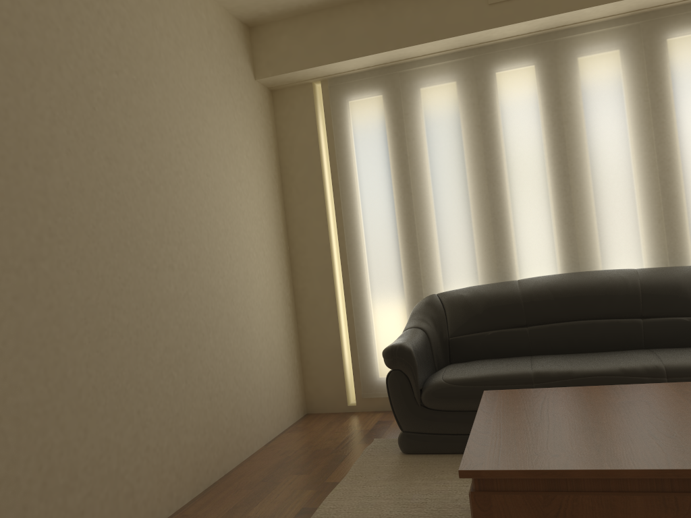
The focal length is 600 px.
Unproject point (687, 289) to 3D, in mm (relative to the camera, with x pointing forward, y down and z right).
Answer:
(3579, 180, 2044)

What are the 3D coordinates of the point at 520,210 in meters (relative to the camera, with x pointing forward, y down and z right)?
(4.23, -0.34, 1.24)

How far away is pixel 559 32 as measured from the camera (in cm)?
413

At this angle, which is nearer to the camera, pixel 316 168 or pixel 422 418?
pixel 422 418

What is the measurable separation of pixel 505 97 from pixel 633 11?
0.96 meters

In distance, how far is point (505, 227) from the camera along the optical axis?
427cm

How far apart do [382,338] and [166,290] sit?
6.30 ft

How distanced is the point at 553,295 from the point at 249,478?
7.10ft

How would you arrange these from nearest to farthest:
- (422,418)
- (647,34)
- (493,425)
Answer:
(493,425), (422,418), (647,34)

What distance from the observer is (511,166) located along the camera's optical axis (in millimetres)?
4245

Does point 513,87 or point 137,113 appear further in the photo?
point 513,87

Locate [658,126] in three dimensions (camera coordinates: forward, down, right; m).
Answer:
(3.96, -0.88, 2.08)

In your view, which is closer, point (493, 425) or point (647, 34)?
point (493, 425)

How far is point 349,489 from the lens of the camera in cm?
304

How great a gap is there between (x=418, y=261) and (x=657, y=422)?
2526mm

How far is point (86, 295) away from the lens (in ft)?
8.42

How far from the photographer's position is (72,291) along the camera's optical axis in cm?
250

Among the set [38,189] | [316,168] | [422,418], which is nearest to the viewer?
[38,189]

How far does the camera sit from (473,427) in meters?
2.23

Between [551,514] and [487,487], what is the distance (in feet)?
0.62

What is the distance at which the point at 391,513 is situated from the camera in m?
2.68

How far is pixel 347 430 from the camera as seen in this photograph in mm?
4138

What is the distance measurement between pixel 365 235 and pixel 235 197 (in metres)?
1.09
